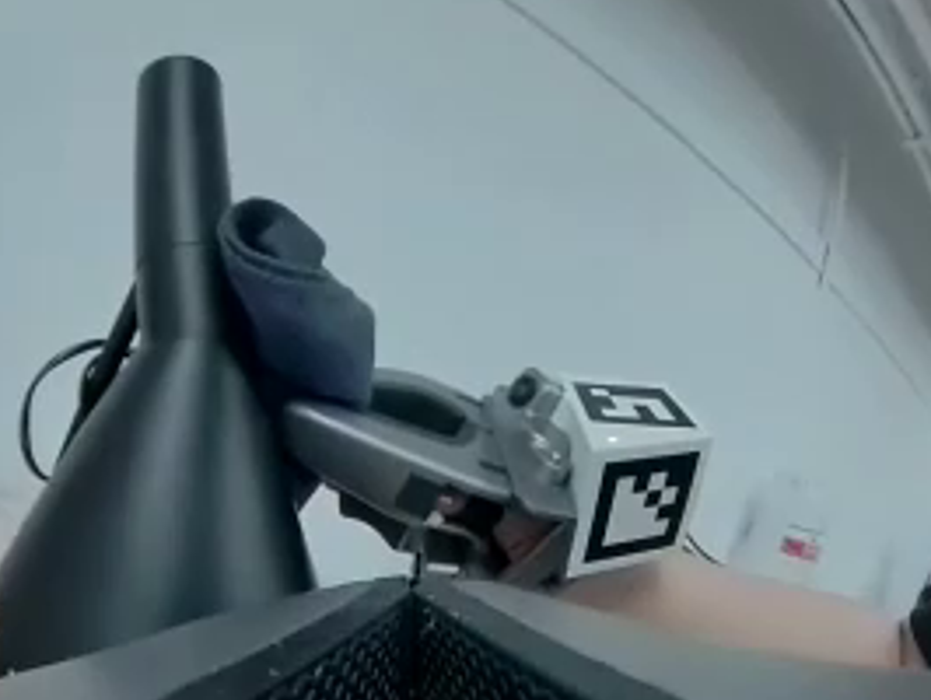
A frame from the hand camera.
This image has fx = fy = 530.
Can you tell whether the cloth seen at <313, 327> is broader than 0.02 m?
Yes.
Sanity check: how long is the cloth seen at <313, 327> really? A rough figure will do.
0.09 m.
